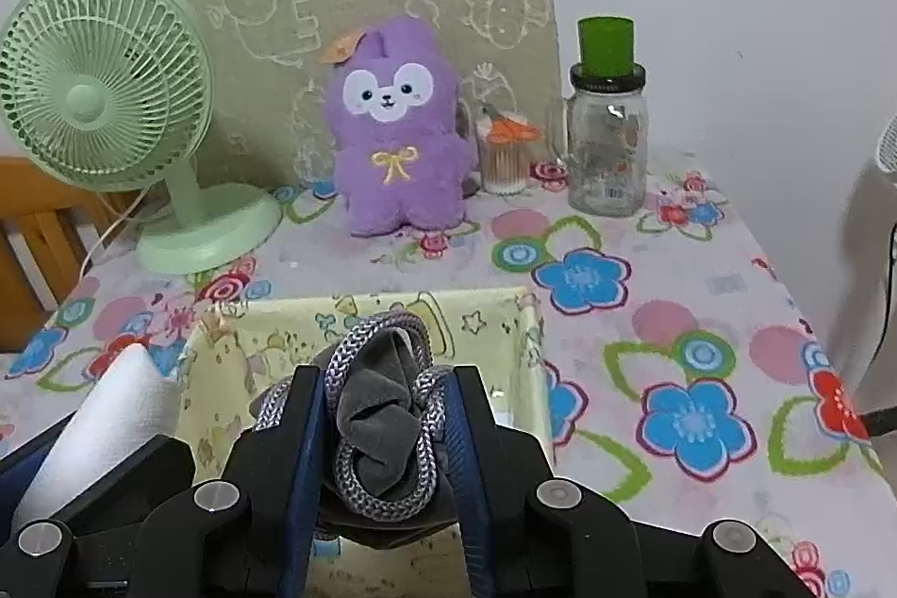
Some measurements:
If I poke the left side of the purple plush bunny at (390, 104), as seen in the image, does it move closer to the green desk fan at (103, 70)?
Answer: No
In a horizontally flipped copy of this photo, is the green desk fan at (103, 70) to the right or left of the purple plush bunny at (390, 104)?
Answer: Right
